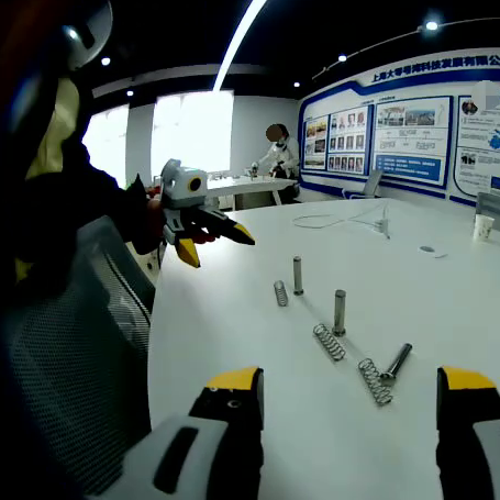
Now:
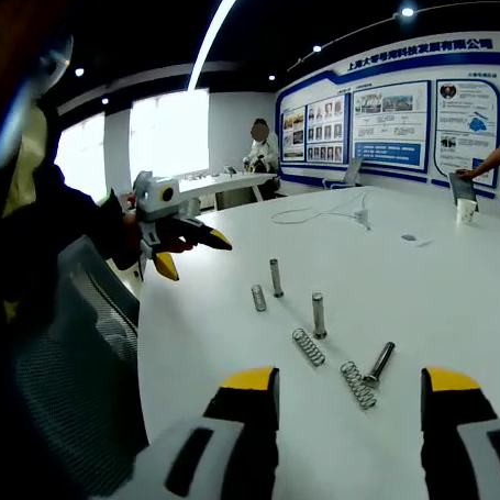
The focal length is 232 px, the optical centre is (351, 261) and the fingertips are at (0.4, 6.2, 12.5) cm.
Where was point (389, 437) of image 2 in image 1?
[402, 435]
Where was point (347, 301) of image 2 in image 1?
[365, 304]
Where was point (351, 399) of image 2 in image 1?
[367, 395]
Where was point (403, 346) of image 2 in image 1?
[418, 350]
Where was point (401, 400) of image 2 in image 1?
[416, 399]
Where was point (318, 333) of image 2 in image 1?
[336, 331]
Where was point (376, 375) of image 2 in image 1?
[393, 373]
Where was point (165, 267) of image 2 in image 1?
[187, 253]
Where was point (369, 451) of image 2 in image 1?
[383, 447]
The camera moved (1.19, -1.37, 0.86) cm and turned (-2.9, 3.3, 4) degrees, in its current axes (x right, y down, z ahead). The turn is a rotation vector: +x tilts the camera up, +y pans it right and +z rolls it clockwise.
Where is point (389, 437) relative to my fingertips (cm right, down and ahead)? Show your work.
Same point in image 1: (402, 435)
Lens distortion: too large to triangulate
Depth ≈ 15.1 cm
Right of the camera ≈ 3.2 cm
Down from the camera ≈ 14.7 cm
Offset = (right, down, depth) - fingertips = (3.2, 14.7, 15.1) - (0.4, 6.2, 12.5) = (2.8, 8.5, 2.6) cm
Is that point where the fingertips would close? no
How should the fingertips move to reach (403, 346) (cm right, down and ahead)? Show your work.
Same point in image 1: (418, 350)
Lens distortion: small
With the camera's turn undone = (418, 350) rotated by (2.9, -3.3, -4) degrees = (408, 331)
Shift in y = 331 - 346 = -15 px
Pixels from centre = 331 - 261 = 70 px
Depth = (focal length * move down - pixels from centre * move ahead) / shift = (232 * (-1.37) - 70 * 0.86) / (-15) = (-317.84 - 60.2) / (-15) = -378.04 / (-15) = 25.2 cm
Right of the camera ≈ 6.1 cm
Down from the camera ≈ 9.9 cm
Offset = (right, down, depth) - fingertips = (6.1, 9.9, 25.2) - (0.4, 6.2, 12.5) = (5.7, 3.7, 12.7) cm
Is that point where the fingertips would close? no
